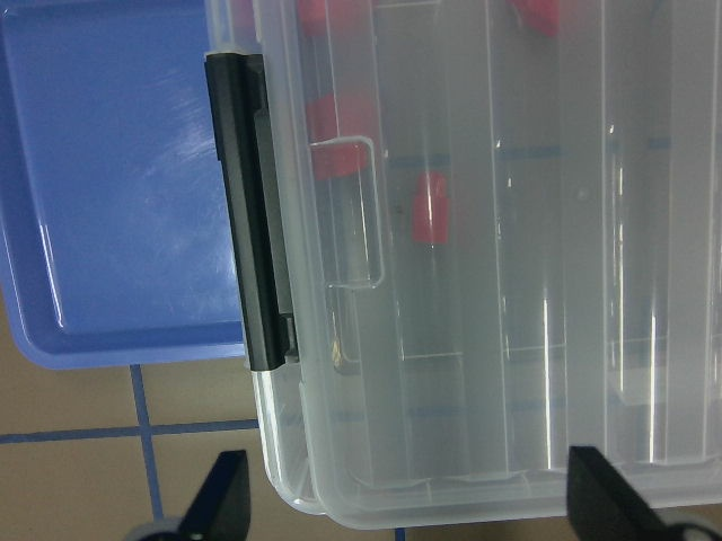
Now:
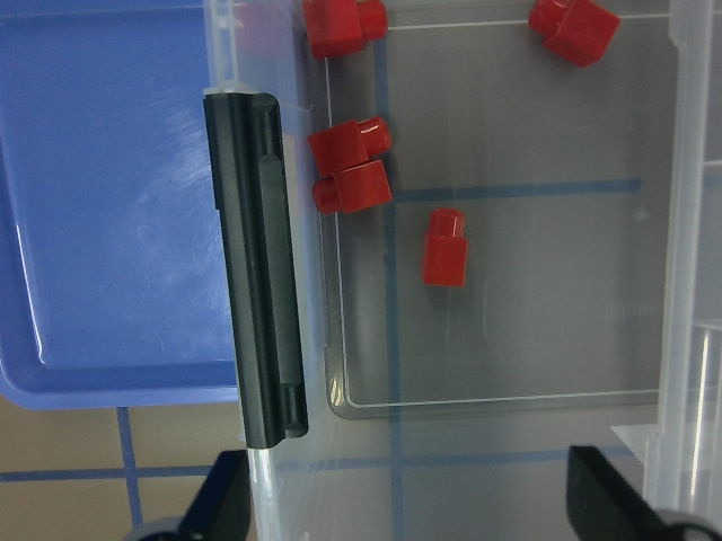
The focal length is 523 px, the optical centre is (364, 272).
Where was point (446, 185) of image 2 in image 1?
[429, 151]
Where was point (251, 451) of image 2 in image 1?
[254, 374]
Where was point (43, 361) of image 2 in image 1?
[62, 325]
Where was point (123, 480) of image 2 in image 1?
[138, 438]
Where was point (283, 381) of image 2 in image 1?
[282, 311]
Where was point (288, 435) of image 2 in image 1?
[287, 361]
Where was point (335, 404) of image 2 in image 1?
[335, 362]
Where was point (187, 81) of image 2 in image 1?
[189, 61]
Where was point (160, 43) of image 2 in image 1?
[163, 27]
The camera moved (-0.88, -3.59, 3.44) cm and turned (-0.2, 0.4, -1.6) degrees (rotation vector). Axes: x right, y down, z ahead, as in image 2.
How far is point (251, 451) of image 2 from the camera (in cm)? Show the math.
In image 1: (254, 374)
Lens distortion: small
Without the rotation = (254, 374) rotated by (0.2, -0.4, 1.6) degrees = (247, 369)
Shift in y = 369 − 451 = -82 px
Pixels from centre = 369 − 272 = 97 px
Depth = (focal length × move down − pixels from centre × move ahead) / shift = (523 × (-3.59) − 97 × 3.44) / (-82) = (-1877.57 − 333.68) / (-82) = -2211.25 / (-82) = 27.0 cm
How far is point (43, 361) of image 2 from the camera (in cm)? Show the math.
In image 1: (62, 325)
Lens distortion: small
Without the rotation = (62, 325) rotated by (0.2, -0.4, 1.6) degrees = (56, 315)
Shift in y = 315 − 361 = -46 px
Pixels from centre = 315 − 272 = 43 px
Depth = (focal length × move down − pixels from centre × move ahead) / shift = (523 × (-3.59) − 43 × 3.44) / (-46) = (-1877.57 − 147.92) / (-46) = -2025.49 / (-46) = 44.0 cm
